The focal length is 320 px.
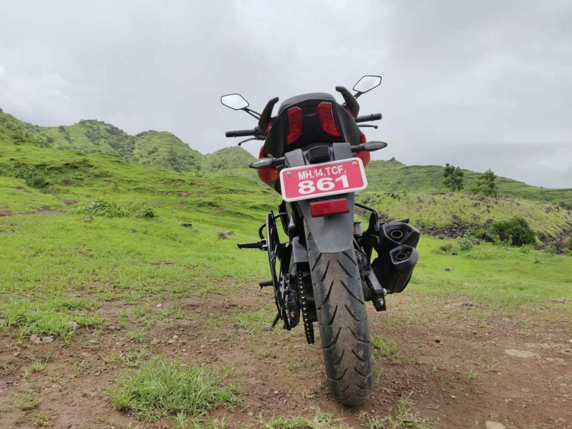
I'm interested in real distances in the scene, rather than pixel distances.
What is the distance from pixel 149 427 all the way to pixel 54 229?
29.5 feet

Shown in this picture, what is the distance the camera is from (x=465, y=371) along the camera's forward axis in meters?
2.59

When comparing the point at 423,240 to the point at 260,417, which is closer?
the point at 260,417

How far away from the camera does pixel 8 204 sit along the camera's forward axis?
14.6 m

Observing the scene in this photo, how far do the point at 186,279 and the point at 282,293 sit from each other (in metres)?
3.93

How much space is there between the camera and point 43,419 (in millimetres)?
1814

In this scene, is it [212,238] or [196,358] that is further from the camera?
[212,238]

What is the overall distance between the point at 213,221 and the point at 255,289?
19.2 m

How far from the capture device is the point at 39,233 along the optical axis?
8.15m

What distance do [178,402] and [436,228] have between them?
1577 inches

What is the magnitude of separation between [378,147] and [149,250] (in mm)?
7180

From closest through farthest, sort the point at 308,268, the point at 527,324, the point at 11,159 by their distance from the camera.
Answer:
the point at 308,268 → the point at 527,324 → the point at 11,159

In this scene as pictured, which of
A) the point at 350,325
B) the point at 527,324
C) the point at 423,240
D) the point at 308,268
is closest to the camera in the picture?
the point at 350,325

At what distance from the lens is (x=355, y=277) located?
6.34ft

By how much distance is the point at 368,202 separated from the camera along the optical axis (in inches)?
1907

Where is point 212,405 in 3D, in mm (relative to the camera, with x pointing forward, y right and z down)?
(2002, -456, 1182)

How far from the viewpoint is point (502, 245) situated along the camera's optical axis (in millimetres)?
26734

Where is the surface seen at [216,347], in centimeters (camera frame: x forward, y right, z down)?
(301, -65, 124)

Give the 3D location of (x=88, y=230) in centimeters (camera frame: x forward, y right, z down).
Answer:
(937, -571, 46)

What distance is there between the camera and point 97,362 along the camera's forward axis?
256cm

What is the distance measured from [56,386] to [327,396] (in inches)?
71.5

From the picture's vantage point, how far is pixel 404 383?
92.7 inches

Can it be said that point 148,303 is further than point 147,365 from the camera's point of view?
Yes
